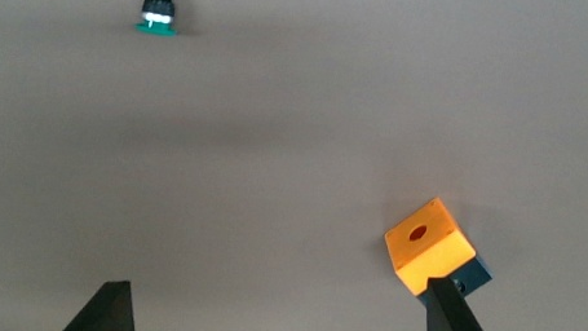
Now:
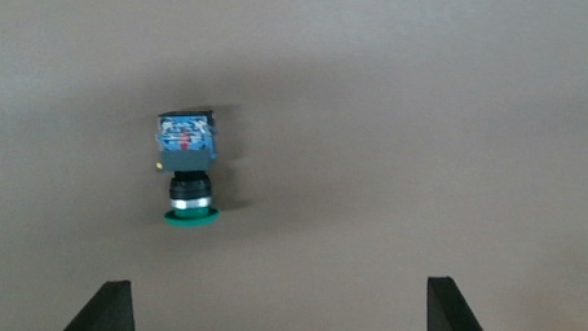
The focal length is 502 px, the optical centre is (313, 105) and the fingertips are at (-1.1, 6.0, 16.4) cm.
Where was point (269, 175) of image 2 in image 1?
[220, 14]
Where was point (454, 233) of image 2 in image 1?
[346, 88]
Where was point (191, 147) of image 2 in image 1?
out of view
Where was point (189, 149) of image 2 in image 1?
out of view
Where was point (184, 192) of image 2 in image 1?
[153, 8]
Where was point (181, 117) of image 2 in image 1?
out of view
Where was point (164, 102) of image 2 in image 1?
out of view
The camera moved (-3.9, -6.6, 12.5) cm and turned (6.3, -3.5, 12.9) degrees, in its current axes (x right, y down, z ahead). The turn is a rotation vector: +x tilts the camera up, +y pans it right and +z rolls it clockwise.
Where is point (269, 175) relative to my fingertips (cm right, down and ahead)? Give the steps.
Match in image 1: (220, 14)
Lens distortion: small
With the camera's turn undone = (220, 14) rotated by (-6.3, 3.5, -12.9) degrees = (241, 89)
Shift in y = 89 - 175 = -86 px
Pixels from centre = 89 - 105 = -16 px
Depth = (focal length * move down - pixels from centre * move ahead) / shift = (502 * (-6.6) - (-16) * 12.5) / (-86) = (-3313.2 - (-200)) / (-86) = -3113.2 / (-86) = 36.2 cm
Right of the camera = (x - centre x) * depth / focal length = (269 - 313) * 36.2 / 502 = -3.2 cm
Down from the camera = (y - centre y) * depth / focal length = (175 - 105) * 36.2 / 502 = 5.0 cm
Offset = (right, down, depth) - fingertips = (-3.2, 5.0, 36.2) - (-1.1, 6.0, 16.4) = (-2.1, -1.0, 19.8) cm
Between the fingers? no
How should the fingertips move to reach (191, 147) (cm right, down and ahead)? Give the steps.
Match in image 1: out of view, so can't triangulate
Depth by eye: about 34.4 cm
Right of the camera = (x - centre x) * depth / focal length = (191 - 313) * 34.4 / 502 = -8.4 cm
Down from the camera = (y - centre y) * depth / focal length = (147 - 105) * 34.4 / 502 = 2.9 cm
Offset = (right, down, depth) - fingertips = (-8.4, 2.9, 34.4) - (-1.1, 6.0, 16.4) = (-7.3, -3.1, 18.0) cm
Between the fingers? no
